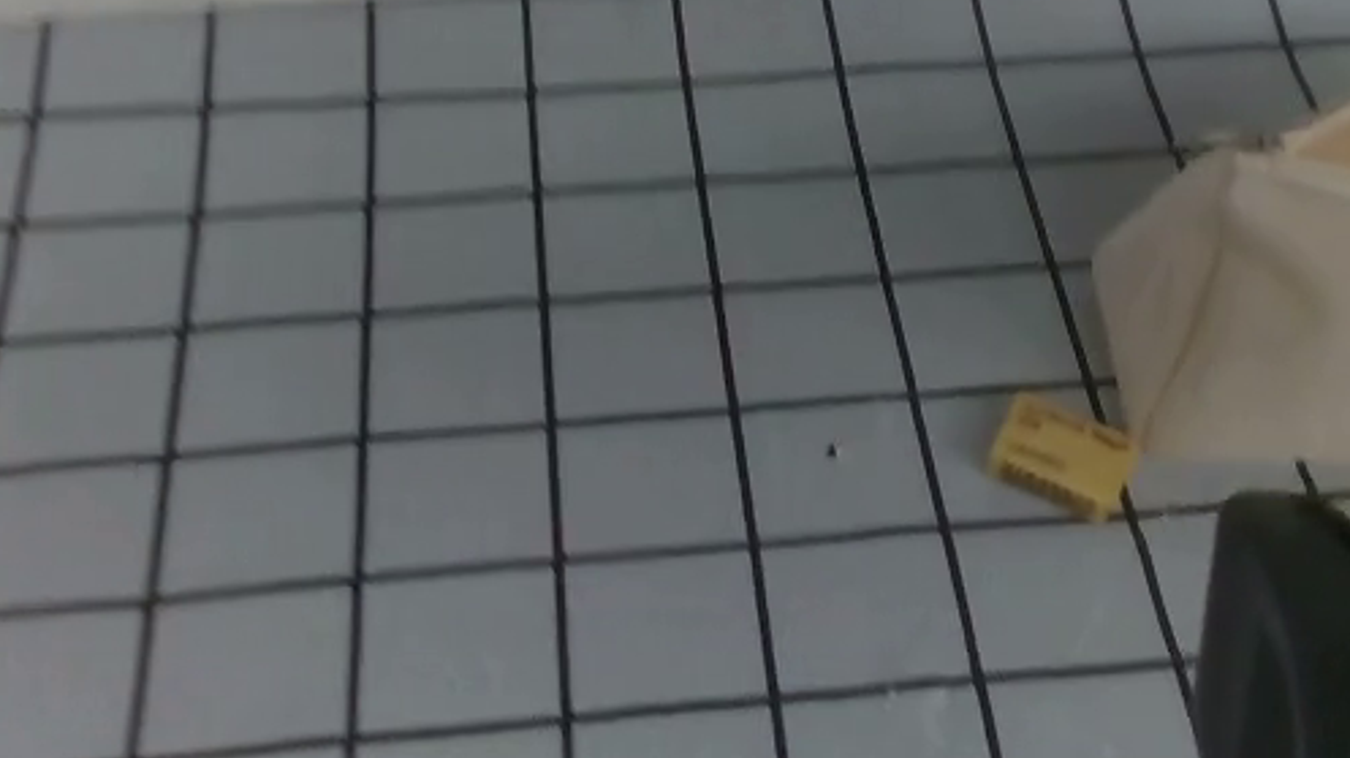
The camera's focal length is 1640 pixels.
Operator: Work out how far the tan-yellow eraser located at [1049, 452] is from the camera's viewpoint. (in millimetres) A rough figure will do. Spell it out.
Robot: Four hundred forty-one millimetres.
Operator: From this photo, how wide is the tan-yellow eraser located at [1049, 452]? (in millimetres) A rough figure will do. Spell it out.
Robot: Twenty-four millimetres.
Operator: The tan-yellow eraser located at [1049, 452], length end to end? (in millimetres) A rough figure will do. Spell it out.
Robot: Thirty-four millimetres.
